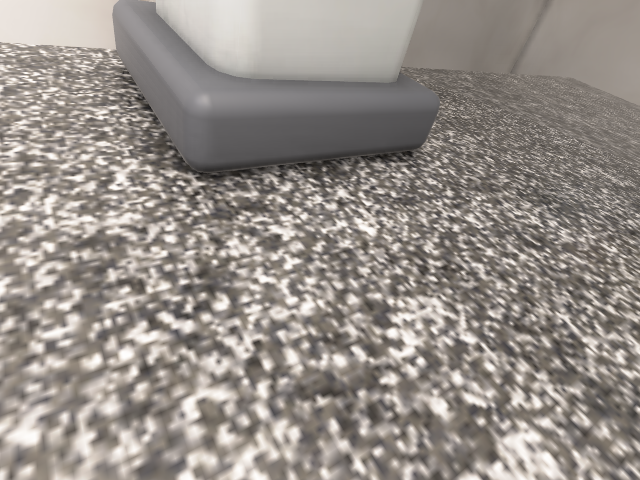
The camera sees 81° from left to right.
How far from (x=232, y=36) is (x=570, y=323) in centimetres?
28.1

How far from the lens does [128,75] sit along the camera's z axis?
36.6 cm

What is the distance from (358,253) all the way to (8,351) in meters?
0.17

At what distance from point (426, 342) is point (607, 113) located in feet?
2.65

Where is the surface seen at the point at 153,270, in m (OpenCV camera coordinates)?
(-0.085, 0.016, 0.190)

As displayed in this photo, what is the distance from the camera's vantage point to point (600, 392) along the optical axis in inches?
7.64

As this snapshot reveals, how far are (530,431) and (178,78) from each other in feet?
0.91

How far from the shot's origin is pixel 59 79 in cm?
32.7

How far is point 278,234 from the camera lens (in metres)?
0.23

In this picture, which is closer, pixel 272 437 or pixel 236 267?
pixel 272 437

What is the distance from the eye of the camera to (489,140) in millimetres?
458

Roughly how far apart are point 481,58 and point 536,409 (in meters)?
2.58

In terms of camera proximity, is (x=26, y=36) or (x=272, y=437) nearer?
(x=272, y=437)

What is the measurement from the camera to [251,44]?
247mm

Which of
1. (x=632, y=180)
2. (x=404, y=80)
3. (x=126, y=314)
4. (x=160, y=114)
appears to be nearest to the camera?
(x=126, y=314)

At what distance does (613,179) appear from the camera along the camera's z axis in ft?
1.48

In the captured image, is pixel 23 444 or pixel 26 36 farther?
pixel 26 36

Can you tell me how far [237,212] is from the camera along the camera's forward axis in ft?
0.79

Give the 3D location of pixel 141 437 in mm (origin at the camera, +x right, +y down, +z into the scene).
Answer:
(-63, 70, 132)

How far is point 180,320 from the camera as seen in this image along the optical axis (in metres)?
0.17

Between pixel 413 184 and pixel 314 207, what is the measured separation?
10.7cm

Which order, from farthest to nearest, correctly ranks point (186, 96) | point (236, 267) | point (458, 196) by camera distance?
point (458, 196) → point (186, 96) → point (236, 267)

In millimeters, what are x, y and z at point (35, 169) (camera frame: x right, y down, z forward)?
(-175, -43, 229)
